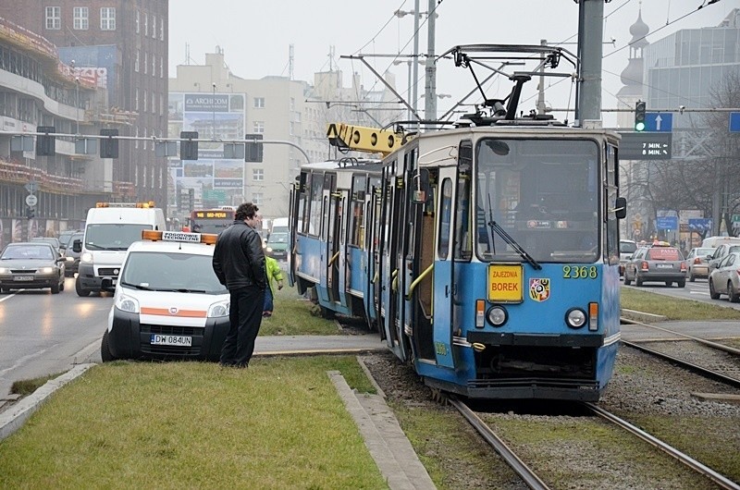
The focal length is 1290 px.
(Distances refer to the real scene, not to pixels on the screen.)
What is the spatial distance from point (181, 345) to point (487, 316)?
505 centimetres

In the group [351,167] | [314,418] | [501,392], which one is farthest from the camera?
[351,167]

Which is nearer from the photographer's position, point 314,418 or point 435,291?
point 314,418

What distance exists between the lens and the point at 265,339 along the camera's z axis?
20594mm

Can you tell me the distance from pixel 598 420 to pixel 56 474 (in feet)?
20.0

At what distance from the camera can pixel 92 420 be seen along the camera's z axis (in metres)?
10.2

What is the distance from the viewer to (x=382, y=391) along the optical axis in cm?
1438

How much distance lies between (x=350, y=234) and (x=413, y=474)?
1461 cm

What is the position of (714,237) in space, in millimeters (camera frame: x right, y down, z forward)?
(16792, -383, 63062)

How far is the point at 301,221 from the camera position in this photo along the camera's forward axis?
2922 centimetres

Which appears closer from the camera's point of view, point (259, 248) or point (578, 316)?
point (578, 316)

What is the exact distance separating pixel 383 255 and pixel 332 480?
28.7 ft

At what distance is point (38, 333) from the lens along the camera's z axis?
23.2 meters

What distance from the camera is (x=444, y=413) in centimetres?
1290

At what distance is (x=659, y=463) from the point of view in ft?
32.1

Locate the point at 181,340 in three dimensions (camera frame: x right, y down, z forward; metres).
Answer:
(-2.34, 1.19, 16.11)

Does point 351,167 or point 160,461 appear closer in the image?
point 160,461

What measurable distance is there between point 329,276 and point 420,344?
429 inches

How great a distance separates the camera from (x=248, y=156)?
52.3 metres

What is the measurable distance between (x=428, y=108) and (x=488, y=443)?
22.9 meters

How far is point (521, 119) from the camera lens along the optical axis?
14.0 meters

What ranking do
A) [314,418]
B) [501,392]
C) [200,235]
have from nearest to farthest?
[314,418] → [501,392] → [200,235]

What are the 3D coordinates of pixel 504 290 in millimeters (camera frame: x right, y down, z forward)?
(1299, 442, 12492)
